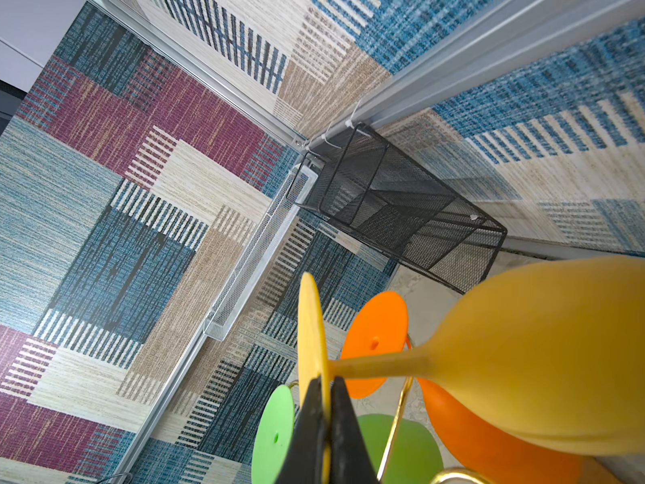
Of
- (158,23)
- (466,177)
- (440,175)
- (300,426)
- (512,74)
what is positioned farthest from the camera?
(158,23)

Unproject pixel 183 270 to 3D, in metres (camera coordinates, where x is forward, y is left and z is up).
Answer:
(0.704, 0.355, -0.069)

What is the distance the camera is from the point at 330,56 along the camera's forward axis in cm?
35.6

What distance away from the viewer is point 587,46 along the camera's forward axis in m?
0.200

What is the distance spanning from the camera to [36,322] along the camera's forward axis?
2.060ft

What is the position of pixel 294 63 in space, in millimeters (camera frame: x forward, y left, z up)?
(416, 43, 256)

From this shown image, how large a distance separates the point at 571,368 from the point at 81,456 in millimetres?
1020

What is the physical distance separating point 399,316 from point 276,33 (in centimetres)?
38.0

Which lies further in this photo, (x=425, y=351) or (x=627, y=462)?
(x=627, y=462)

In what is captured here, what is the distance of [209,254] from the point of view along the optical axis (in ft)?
2.353

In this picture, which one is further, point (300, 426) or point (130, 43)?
point (130, 43)

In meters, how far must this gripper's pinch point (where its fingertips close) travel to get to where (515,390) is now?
0.074

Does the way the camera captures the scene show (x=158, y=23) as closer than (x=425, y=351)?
No

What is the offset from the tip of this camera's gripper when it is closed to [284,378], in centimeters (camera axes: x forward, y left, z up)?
(72.8, 11.5, -33.3)

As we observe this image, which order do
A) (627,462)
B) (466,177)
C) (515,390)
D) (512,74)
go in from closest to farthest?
(515,390) < (512,74) < (627,462) < (466,177)

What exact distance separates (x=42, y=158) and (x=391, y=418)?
817mm

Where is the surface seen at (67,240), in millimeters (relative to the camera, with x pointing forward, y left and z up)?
(624, 577, 4)

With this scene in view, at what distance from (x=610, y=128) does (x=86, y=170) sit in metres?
0.879

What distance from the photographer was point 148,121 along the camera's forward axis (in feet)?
2.097

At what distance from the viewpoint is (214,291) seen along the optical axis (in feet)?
2.405

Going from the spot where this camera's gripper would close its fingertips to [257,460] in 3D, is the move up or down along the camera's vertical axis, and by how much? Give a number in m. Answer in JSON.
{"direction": "down", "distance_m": 0.134}

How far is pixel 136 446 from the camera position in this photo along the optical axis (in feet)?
2.333

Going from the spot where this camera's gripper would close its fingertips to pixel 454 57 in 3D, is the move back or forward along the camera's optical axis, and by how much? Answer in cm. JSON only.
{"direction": "forward", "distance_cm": 8.8}

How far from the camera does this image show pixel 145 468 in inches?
29.25

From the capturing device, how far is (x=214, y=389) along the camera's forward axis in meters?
0.768

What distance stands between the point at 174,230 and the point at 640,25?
2.553 feet

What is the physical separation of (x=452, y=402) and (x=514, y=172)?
31.6 cm
